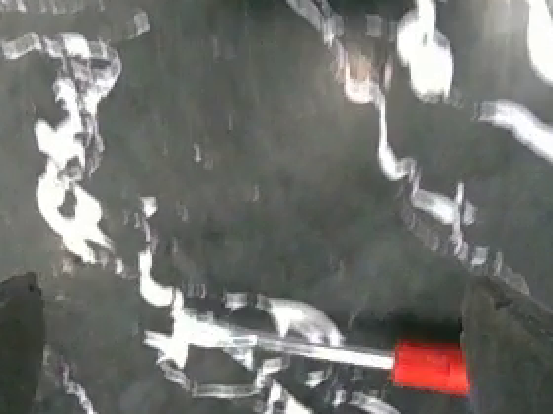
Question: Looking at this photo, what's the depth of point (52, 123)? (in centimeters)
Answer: Around 22.8 centimeters.

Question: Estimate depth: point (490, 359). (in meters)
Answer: Around 0.132 meters.

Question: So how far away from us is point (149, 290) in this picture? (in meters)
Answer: Around 0.253 meters.

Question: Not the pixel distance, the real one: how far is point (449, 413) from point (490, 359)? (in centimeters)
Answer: Around 14.4 centimeters.

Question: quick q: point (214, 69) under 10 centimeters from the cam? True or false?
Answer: False.

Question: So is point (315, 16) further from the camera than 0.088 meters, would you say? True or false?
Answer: True.

